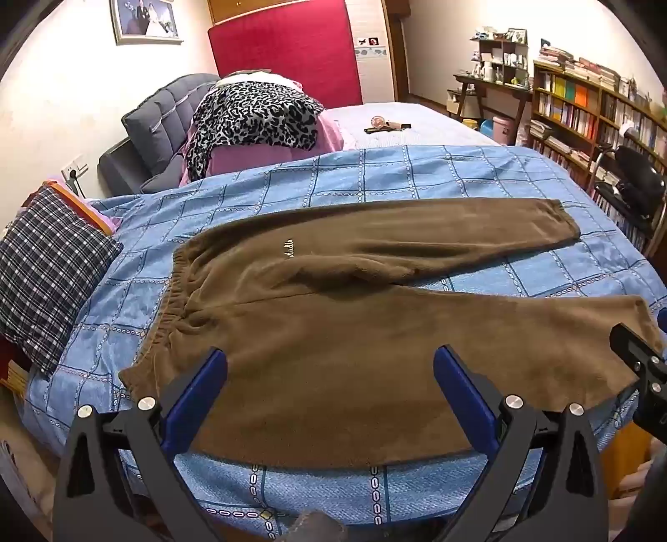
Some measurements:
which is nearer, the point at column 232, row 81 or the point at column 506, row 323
point at column 506, row 323
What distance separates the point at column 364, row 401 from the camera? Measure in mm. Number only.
255
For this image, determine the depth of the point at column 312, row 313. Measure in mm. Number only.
353
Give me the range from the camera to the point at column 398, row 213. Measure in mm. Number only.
505
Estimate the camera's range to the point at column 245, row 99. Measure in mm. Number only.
989
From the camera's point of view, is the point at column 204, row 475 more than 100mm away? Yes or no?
Yes.
